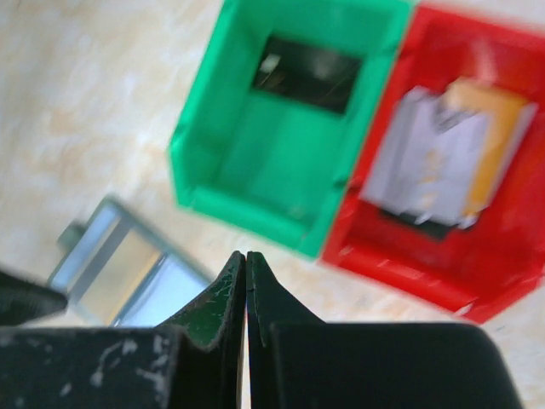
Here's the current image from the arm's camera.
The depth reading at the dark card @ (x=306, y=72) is 310 millimetres.
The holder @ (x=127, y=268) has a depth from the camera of 321 millimetres.
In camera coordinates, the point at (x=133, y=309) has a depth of 319 millimetres.
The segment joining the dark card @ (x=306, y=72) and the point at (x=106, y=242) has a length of 228 millimetres.
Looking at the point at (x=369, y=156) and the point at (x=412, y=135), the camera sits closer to the point at (x=369, y=156).
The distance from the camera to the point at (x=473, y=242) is 278 millimetres.
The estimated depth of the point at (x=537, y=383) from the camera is 278 millimetres.
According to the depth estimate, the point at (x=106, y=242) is 322 millimetres from the camera.
